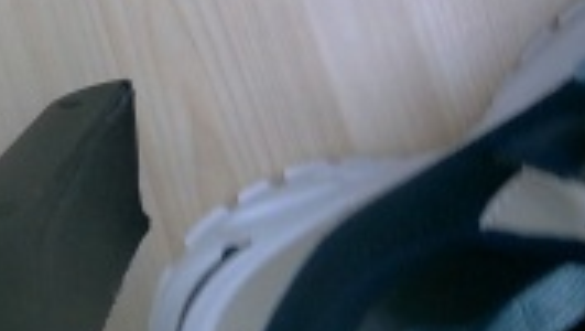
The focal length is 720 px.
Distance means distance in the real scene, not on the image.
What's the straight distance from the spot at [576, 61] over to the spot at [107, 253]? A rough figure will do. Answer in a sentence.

They're about 12 cm apart.

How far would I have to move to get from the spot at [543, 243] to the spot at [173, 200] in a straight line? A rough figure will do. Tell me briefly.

Somewhere around 11 cm.

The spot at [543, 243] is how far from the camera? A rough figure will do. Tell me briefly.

12 cm.

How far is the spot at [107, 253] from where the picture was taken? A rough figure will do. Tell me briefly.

Approximately 9 cm.

